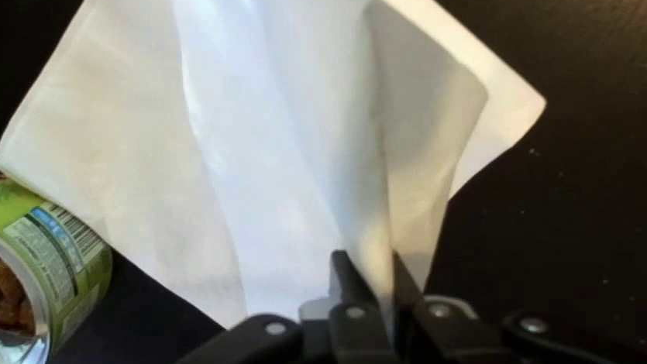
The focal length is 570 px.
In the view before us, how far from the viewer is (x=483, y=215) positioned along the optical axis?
24.6 centimetres

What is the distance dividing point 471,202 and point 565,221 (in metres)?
0.038

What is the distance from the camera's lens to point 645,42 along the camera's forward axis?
0.223 m

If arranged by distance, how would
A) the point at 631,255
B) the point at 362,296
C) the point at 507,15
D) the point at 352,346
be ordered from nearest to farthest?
the point at 352,346
the point at 362,296
the point at 507,15
the point at 631,255

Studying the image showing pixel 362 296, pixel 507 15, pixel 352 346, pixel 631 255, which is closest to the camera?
pixel 352 346

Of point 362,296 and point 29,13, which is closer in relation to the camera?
point 362,296

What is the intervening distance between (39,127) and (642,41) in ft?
0.775

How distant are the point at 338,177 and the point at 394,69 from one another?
32 millimetres

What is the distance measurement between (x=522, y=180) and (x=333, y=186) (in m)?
0.116

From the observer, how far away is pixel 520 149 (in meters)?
0.238

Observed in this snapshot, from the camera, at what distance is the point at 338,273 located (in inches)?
6.14

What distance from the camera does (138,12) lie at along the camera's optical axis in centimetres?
22.9

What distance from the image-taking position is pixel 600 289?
253 mm

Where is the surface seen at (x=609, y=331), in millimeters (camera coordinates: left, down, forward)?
(-124, 66, 258)

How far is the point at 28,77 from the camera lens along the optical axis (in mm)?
244

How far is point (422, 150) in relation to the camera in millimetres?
162

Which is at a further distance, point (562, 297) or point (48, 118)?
point (562, 297)

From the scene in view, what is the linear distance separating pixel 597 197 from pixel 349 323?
0.160 m

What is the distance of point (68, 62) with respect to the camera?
233 mm

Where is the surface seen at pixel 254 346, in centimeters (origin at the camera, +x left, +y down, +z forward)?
(1.4, 3.3, 11.0)

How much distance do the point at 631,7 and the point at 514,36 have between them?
0.129 feet

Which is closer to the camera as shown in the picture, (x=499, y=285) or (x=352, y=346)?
(x=352, y=346)

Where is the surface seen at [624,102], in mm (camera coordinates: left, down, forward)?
(-113, -29, 230)
